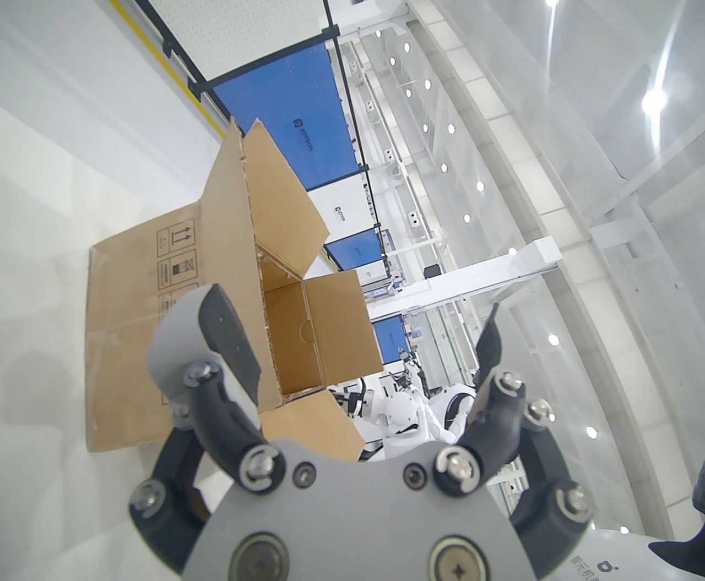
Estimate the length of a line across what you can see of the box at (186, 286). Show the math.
Actual size ≈ 41.2 cm
Edge pixels: (88, 283), (361, 292)
Size in pixels = √((361 − 88)² + (292 − 283)²) = 273 px
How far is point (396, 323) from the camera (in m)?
6.81
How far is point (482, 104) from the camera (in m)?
5.03
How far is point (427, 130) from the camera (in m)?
7.20
